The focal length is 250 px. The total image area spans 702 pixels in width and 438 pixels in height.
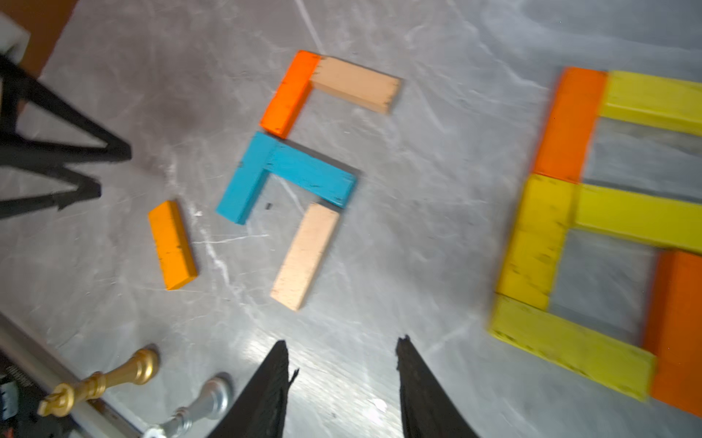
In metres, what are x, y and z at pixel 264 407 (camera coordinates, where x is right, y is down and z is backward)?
(-0.022, 0.050, -0.068)

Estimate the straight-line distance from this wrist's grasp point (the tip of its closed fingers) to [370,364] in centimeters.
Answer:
13.0

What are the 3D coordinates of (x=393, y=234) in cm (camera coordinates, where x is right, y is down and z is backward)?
(4.5, 1.7, -22.1)

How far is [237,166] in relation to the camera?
0.27 m

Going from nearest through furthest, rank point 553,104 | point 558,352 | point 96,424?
1. point 558,352
2. point 553,104
3. point 96,424

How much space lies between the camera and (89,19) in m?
0.39

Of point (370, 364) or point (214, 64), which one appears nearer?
point (370, 364)

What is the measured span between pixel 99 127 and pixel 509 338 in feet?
1.09

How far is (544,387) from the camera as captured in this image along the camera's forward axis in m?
0.18

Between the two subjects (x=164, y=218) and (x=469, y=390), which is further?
(x=164, y=218)

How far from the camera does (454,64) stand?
237 mm

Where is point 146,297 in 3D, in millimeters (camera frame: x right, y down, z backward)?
(-216, 85, -270)

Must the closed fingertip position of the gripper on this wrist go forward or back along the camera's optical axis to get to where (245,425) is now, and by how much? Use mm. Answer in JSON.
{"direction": "back", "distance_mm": 36}

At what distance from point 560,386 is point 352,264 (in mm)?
170

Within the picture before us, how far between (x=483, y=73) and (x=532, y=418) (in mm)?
263

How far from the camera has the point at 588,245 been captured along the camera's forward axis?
0.607ft

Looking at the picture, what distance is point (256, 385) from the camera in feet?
0.23

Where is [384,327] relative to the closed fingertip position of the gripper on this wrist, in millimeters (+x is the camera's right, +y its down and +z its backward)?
(34, 39, -113)

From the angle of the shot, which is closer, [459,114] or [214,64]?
[459,114]

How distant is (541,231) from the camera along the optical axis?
181 mm

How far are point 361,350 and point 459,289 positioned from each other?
0.09 metres

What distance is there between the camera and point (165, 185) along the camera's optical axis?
11.50 inches

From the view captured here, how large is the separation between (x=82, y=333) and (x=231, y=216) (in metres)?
0.23

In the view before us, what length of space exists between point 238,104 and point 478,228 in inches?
11.13

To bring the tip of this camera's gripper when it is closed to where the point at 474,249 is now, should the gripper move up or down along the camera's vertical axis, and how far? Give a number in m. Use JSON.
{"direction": "up", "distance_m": 0.024}

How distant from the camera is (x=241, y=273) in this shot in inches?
9.79

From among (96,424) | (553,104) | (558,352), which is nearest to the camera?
(558,352)
